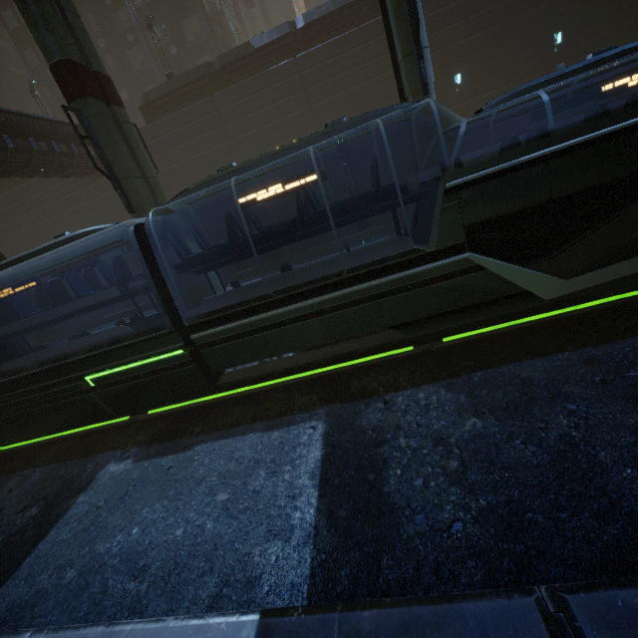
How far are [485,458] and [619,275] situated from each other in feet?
16.4

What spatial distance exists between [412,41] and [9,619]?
1602cm

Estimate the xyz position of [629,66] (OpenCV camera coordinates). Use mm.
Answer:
(18252, -14854, 18750)

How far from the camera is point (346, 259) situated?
721 cm

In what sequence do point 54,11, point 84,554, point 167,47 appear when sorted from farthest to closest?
1. point 167,47
2. point 54,11
3. point 84,554

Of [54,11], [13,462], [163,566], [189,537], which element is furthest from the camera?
[13,462]

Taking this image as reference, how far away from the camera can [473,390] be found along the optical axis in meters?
7.17

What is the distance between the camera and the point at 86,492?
8.50m

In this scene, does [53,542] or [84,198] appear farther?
[84,198]

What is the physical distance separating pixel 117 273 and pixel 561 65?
22.0 meters

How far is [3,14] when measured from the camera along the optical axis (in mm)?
28844

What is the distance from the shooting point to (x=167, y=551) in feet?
19.7

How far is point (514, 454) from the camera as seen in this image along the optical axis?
5.47m

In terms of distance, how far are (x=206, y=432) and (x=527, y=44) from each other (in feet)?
88.2

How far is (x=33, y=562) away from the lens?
6891mm

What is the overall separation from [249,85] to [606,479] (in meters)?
25.5

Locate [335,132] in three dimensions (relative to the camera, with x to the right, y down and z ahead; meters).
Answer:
(0.36, -4.09, 6.98)

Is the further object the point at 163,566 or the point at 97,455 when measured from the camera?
the point at 97,455

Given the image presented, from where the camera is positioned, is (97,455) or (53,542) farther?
(97,455)

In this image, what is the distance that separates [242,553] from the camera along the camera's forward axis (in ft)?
18.0

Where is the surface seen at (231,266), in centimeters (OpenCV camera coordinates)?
(-713, -428, 2608)

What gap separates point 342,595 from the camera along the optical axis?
14.5 feet

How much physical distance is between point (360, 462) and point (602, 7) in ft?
92.0
